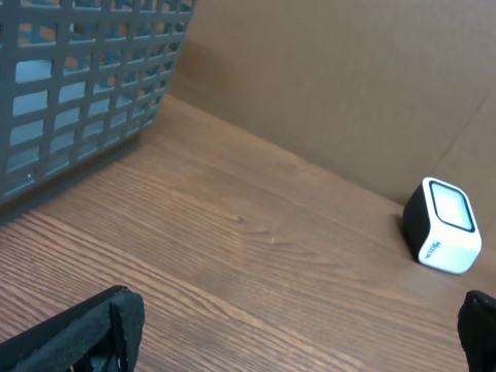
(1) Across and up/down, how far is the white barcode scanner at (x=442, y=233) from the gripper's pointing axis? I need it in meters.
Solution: 0.201 m right and 0.190 m down
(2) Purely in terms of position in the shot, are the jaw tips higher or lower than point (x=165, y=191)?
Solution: lower
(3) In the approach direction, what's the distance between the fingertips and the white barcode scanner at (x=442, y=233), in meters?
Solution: 0.319 m
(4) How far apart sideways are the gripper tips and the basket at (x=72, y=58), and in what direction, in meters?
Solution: 0.162 m left
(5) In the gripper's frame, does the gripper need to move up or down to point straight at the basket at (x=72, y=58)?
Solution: up
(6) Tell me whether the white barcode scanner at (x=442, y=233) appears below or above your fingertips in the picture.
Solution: above
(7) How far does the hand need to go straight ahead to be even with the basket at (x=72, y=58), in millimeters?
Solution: 186 mm
